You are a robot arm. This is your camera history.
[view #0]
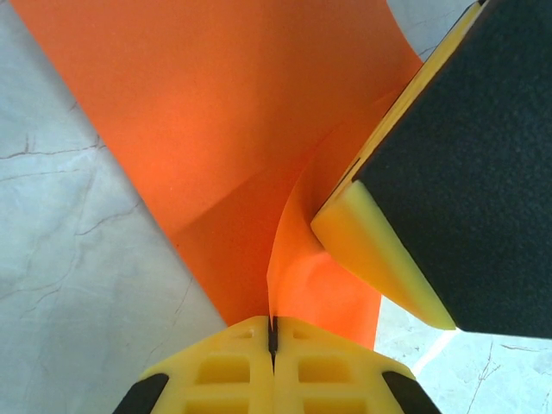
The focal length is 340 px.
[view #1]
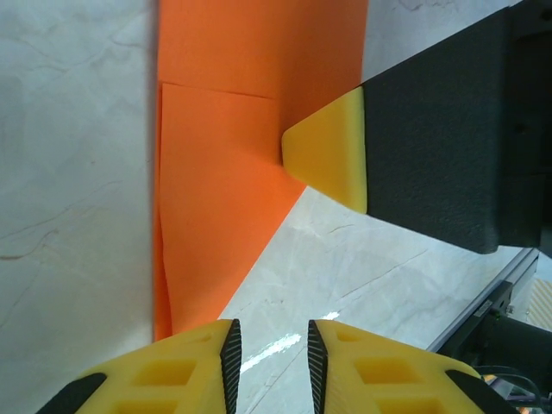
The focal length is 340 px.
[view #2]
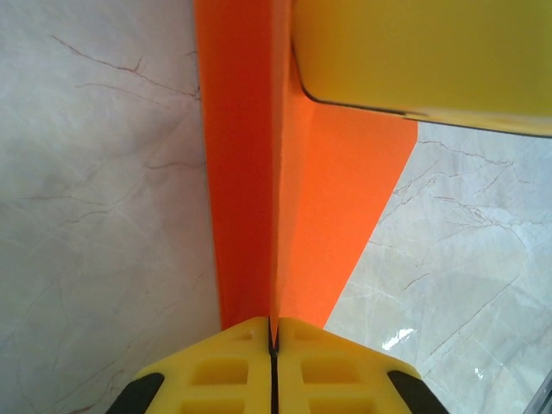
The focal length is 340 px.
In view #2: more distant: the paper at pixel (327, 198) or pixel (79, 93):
The paper at pixel (327, 198).
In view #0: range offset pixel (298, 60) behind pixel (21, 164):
0.8 in.
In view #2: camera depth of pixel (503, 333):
7.7 in.
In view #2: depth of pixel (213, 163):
3.4 in.
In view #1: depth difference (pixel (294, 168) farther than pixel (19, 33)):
1.9 in.
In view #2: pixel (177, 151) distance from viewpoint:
3.3 in.
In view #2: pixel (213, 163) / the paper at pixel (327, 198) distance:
1.7 in.
